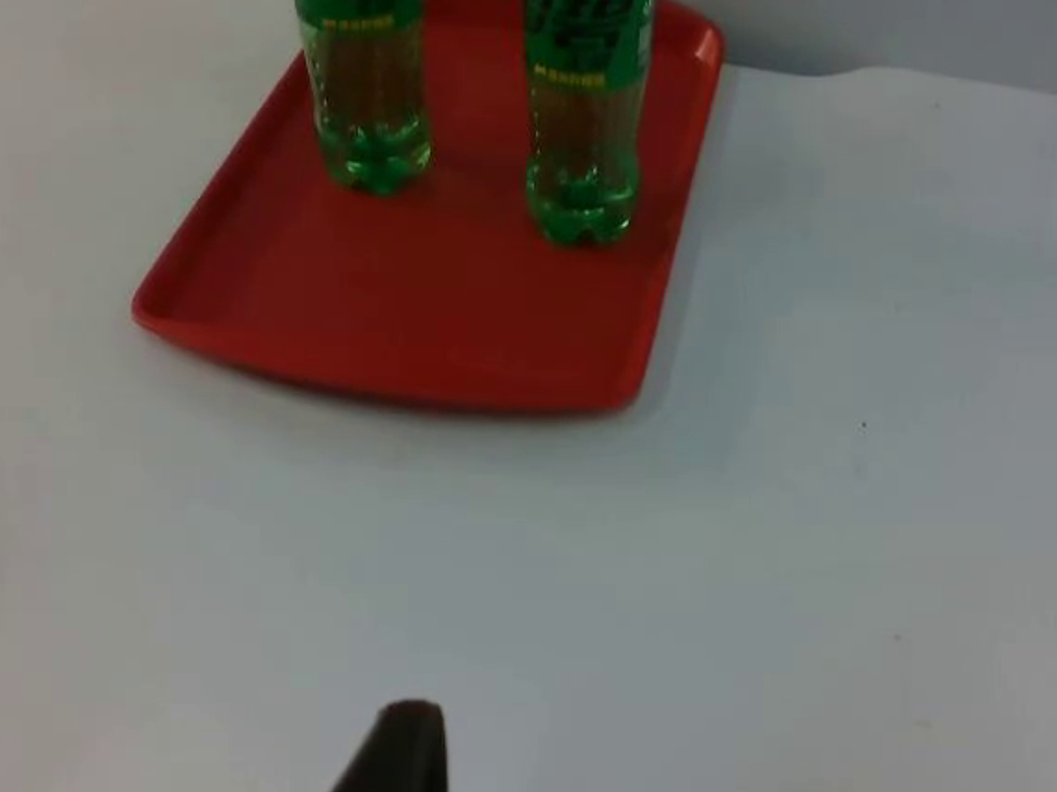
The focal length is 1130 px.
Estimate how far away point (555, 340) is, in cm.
55.4
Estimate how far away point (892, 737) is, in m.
0.417
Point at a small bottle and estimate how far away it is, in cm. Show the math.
Location: (362, 36)
Edge pixels: (314, 94), (421, 87)
Apparent size = √((421 - 314)² + (94 - 87)²) = 107 px
Real size ≈ 5.7 cm
Distance from the camera = focal length × real size / apparent size = 1130 × 5.7 / 107 = 60.2 cm
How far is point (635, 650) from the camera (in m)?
0.443
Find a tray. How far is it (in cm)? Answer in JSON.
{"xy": [429, 295], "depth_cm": 57.8}
